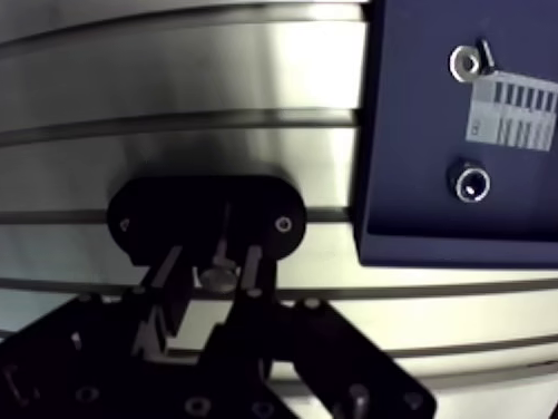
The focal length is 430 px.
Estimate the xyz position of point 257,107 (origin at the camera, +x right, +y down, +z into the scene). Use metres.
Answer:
(-0.010, -0.047, 0.194)

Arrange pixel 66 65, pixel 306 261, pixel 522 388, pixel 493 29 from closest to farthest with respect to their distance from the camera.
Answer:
pixel 493 29 → pixel 66 65 → pixel 306 261 → pixel 522 388

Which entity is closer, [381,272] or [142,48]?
[142,48]

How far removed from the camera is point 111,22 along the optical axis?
183mm

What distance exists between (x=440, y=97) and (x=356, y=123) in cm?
4.2

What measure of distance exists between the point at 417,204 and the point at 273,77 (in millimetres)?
92

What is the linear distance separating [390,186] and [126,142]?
0.133m

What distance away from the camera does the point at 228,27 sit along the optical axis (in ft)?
0.588

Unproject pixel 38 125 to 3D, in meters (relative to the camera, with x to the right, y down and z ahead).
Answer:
(-0.130, -0.046, 0.201)

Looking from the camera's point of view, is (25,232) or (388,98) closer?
(388,98)

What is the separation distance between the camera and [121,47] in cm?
18.4

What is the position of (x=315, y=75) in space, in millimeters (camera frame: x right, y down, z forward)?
(16, -61, 187)

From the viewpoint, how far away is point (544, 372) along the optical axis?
10.02 inches

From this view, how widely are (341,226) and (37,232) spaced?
18.0cm

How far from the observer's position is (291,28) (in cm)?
17.8

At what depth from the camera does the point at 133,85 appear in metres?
0.192

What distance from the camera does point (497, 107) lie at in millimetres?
180

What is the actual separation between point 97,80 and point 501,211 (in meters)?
0.216

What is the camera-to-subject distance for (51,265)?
0.240 meters

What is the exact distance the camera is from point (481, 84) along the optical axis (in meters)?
0.176

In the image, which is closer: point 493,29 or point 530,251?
point 493,29

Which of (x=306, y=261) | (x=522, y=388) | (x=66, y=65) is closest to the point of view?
(x=66, y=65)

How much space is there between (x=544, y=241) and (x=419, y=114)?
0.093 metres
